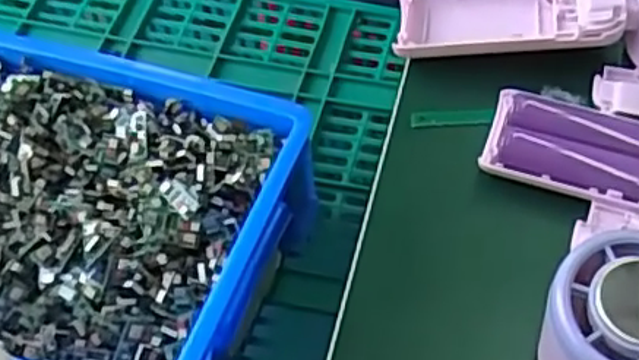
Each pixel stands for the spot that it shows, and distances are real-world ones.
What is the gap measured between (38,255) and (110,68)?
6.23 inches

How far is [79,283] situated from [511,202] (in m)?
0.387

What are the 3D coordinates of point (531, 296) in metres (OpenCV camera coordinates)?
(0.092, 0.050, 0.363)

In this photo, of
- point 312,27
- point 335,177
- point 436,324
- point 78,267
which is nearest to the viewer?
point 436,324

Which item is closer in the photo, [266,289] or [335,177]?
[266,289]

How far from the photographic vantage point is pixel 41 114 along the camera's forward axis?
70.2cm

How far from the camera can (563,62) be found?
1.233 feet

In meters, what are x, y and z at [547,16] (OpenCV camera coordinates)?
(0.108, -0.077, 0.383)

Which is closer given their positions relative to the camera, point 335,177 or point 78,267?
point 78,267

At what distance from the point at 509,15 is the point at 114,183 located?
0.374 metres

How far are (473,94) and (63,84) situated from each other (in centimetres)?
43.7

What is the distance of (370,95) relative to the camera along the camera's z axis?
2.704 ft

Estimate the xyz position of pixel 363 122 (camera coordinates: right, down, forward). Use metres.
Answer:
(0.043, -0.057, 0.813)

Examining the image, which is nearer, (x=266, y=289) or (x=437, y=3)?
(x=437, y=3)

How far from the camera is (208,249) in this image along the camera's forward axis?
2.069 feet

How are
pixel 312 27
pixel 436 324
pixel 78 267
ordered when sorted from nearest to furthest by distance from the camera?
1. pixel 436 324
2. pixel 78 267
3. pixel 312 27

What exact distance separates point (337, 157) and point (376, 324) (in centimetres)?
42.8

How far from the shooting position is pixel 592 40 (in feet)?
1.185

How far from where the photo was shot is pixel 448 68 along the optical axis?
38.7cm

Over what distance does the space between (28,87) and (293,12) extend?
289 mm

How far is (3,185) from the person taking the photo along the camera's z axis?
26.54 inches

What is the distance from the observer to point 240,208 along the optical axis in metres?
0.640

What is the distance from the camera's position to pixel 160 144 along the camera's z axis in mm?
669
